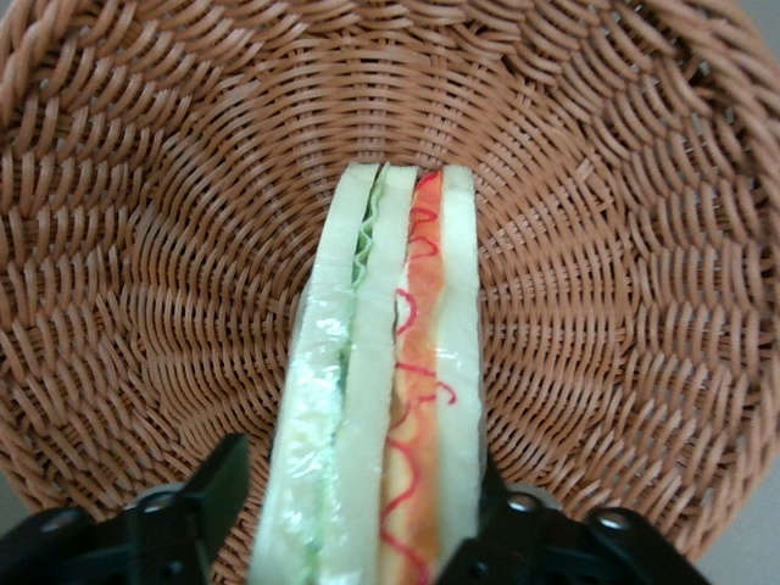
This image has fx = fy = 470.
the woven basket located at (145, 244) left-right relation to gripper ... left
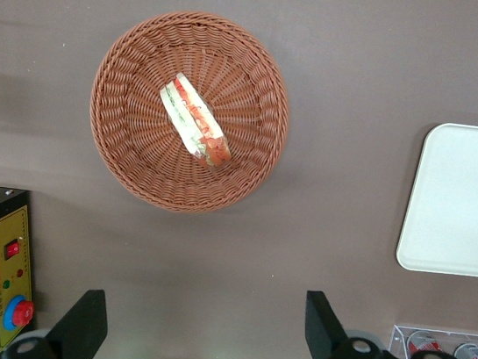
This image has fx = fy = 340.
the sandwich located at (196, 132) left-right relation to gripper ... left
